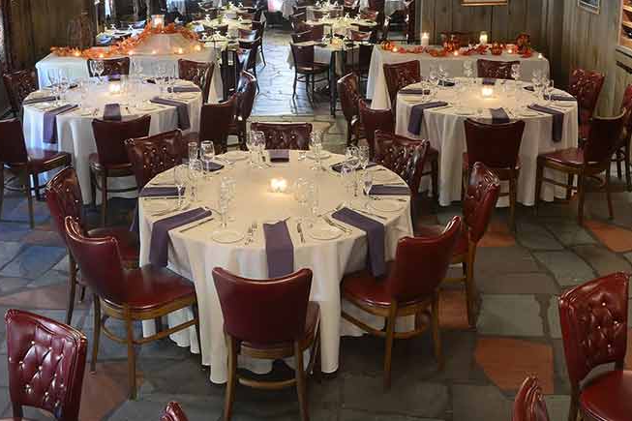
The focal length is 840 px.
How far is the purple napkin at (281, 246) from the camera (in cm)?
466.0
